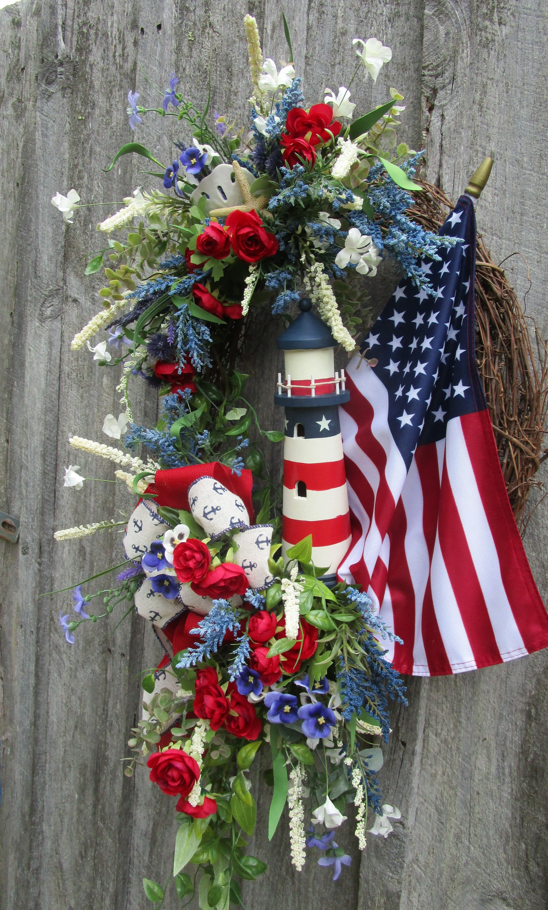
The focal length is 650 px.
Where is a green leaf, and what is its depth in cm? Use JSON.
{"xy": [278, 784], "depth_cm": 59.8}
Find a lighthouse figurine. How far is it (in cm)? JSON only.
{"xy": [312, 442], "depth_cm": 63.1}
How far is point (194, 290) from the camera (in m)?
0.639
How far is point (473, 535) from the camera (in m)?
0.633
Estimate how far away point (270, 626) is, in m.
0.579
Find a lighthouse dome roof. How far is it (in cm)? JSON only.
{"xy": [306, 331], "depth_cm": 61.9}
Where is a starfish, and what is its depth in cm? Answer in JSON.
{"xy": [247, 196], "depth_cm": 61.4}
